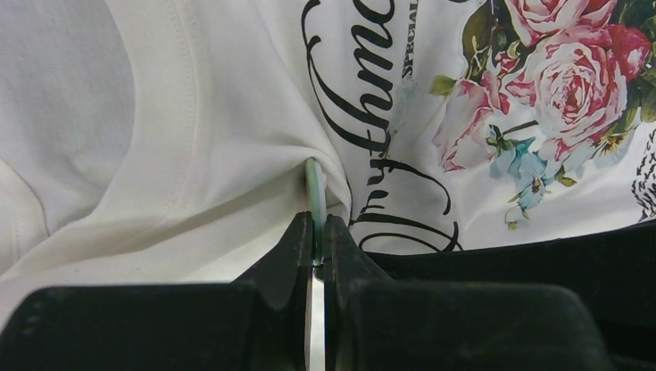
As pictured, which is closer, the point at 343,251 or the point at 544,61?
the point at 343,251

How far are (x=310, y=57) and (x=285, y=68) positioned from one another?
0.037 ft

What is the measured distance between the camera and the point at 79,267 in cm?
15.2

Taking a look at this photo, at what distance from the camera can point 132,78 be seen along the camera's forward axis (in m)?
0.136

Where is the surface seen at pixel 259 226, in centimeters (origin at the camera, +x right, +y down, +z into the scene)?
(-3.1, 1.8, 17.2)

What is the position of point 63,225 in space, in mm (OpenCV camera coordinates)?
(-103, 15, 148)

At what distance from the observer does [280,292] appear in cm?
7.5

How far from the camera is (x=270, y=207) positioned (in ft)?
0.556

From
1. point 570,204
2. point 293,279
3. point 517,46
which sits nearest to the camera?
point 293,279

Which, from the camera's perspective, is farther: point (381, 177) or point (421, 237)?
point (421, 237)

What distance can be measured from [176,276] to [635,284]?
0.155 meters

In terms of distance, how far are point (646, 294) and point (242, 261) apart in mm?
143

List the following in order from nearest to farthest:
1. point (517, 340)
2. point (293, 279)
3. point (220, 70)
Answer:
1. point (517, 340)
2. point (293, 279)
3. point (220, 70)

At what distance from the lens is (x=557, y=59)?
0.642 ft

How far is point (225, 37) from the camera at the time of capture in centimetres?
13.8

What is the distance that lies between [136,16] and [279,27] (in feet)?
0.165

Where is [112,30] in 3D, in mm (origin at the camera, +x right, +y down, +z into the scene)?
(-74, -53, 129)

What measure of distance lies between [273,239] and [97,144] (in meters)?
0.081

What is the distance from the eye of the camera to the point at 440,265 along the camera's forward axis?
0.416 ft

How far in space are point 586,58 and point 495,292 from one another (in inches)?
8.73

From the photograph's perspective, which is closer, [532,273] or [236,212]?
[532,273]

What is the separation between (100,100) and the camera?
13.6 cm

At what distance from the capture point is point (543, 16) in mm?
184
